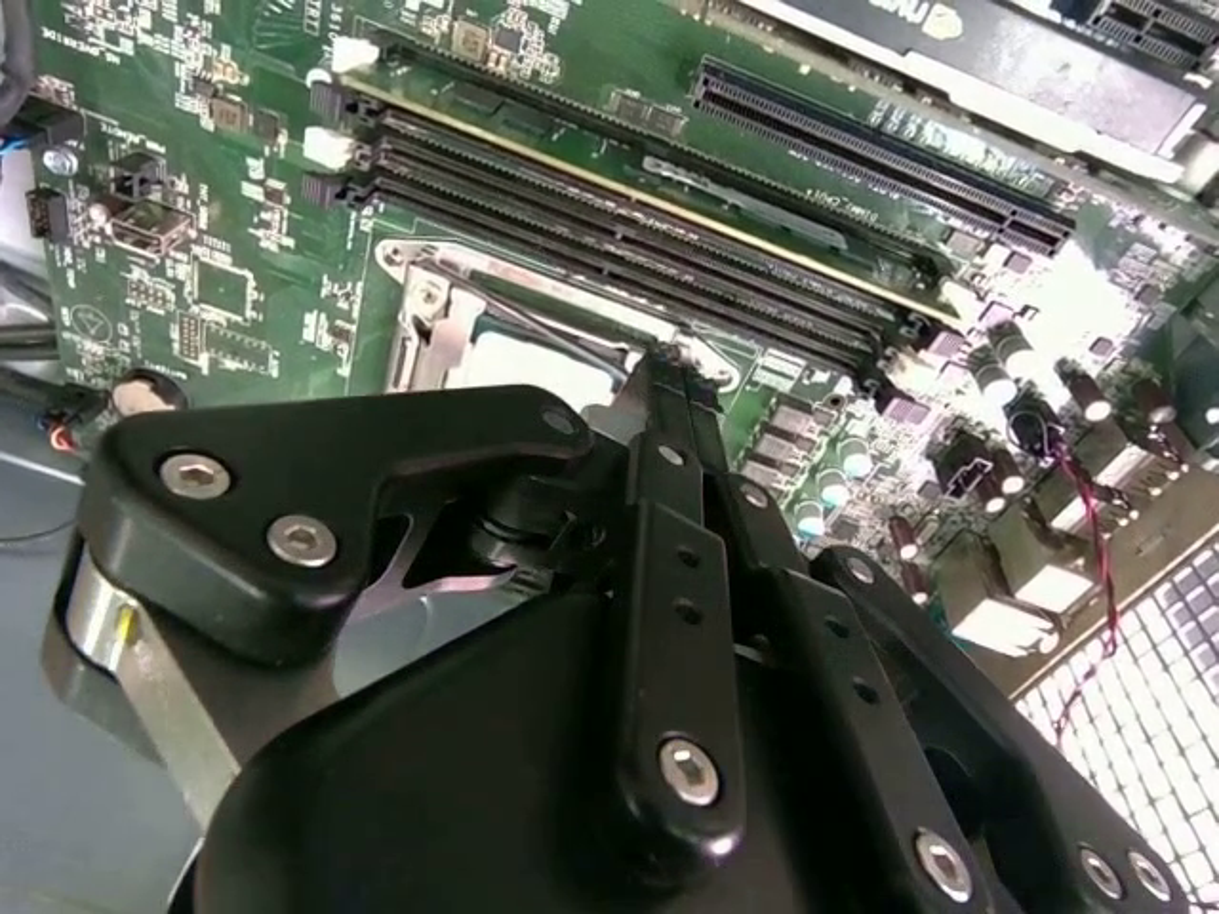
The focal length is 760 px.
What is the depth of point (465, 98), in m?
0.15
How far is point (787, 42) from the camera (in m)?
0.10
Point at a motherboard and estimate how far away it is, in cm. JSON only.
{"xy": [439, 246], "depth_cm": 19.5}
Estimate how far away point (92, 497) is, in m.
0.07
